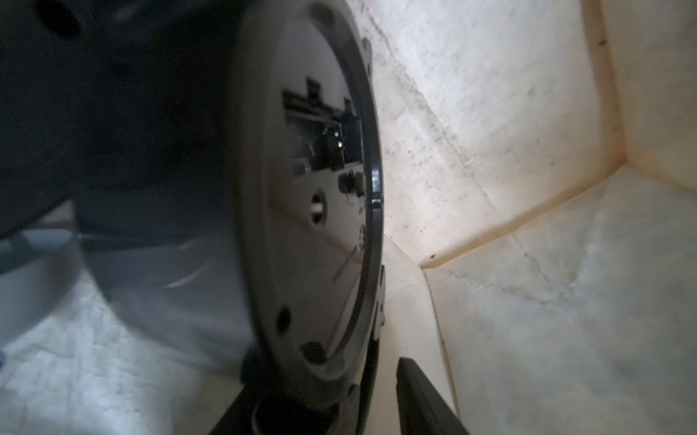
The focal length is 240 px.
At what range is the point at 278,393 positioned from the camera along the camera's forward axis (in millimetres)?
69

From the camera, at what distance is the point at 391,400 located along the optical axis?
6.76 inches

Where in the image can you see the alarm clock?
(313, 226)

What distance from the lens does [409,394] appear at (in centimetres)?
7.7

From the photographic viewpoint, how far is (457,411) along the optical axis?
0.220 metres

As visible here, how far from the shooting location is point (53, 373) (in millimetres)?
83

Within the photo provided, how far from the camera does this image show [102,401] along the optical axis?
91 mm

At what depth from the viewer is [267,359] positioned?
63 millimetres

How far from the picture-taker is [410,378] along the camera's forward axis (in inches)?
3.13
